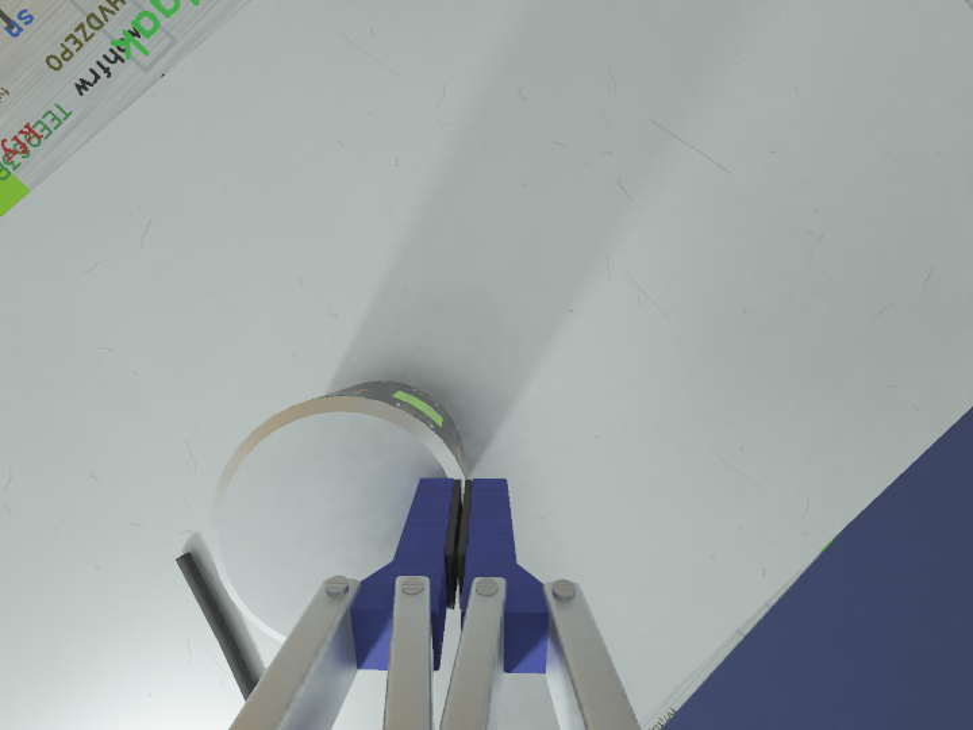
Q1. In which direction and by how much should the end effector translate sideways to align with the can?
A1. Taken left-right from the claw, the can is located 3.9 centimetres to the left.

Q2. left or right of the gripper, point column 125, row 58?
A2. With respect to the fingers, point column 125, row 58 is located on the left.

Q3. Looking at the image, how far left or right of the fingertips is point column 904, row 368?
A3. The left-right offset of point column 904, row 368 with respect to the end effector is 20.2 centimetres to the right.

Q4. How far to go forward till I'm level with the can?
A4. Ignoring sideways offset, the can is ahead of the fingertips along the approach axis by 0.5 centimetres.

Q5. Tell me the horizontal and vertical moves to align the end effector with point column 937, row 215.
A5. Before approaching point column 937, row 215, the arm must first move 21.7 centimetres to the right and 4.6 centimetres up.

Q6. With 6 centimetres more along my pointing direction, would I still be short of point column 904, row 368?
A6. Yes.

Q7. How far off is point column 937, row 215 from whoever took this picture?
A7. Point column 937, row 215 sits 29.5 centimetres from the camera.

